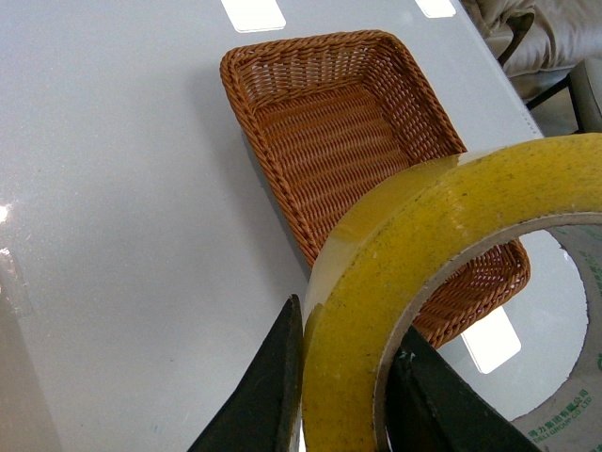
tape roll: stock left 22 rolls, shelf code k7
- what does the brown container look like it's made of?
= woven wicker or rattan
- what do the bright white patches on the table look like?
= reflections of overhead lights
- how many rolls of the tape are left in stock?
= there are 22 rolls of the tape left in stock.
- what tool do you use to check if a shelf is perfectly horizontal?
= a spirit level
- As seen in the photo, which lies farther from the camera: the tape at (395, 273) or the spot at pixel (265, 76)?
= spot at pixel (265, 76)
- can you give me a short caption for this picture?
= tape roll held above a table
